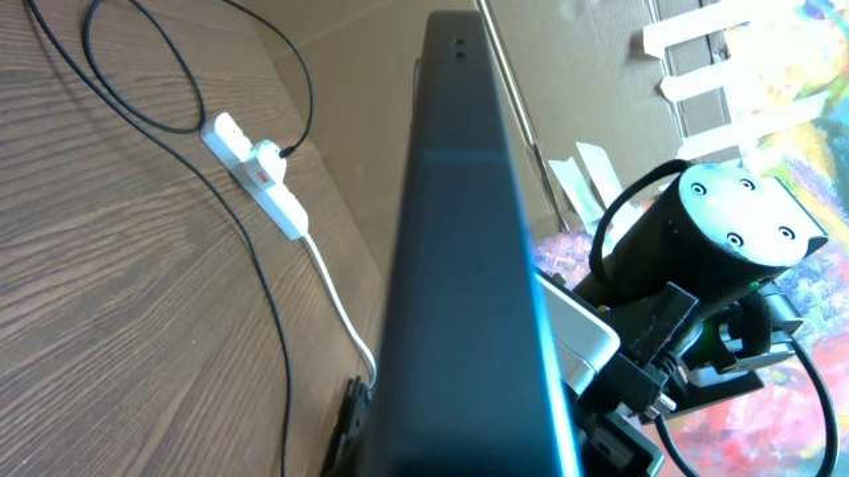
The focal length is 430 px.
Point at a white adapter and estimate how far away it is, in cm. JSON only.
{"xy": [255, 163], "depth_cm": 56.5}
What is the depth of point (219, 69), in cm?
66.0
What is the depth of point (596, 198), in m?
0.98
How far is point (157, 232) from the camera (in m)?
0.41
